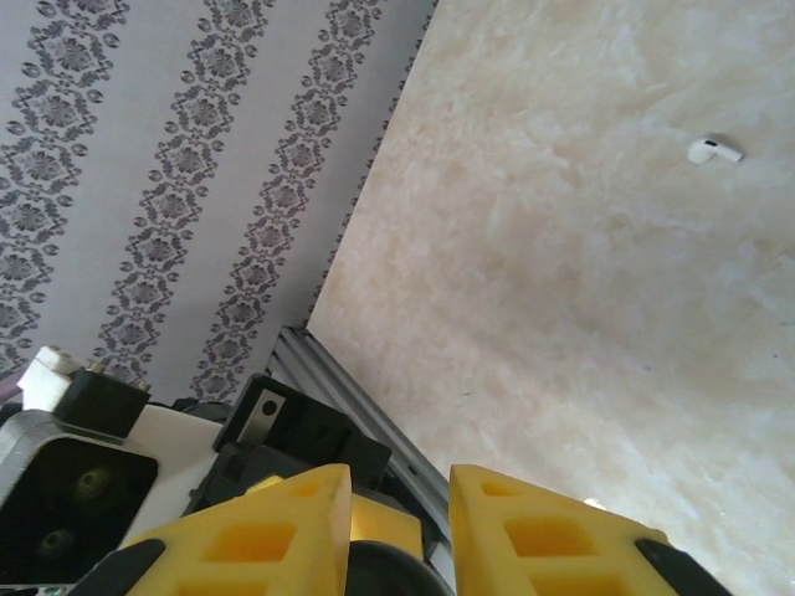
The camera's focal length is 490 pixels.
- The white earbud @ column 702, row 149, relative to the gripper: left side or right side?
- right
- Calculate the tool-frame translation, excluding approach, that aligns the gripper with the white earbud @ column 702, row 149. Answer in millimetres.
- right: 204 millimetres, up: 24 millimetres
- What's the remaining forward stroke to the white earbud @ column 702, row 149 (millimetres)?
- 266 millimetres
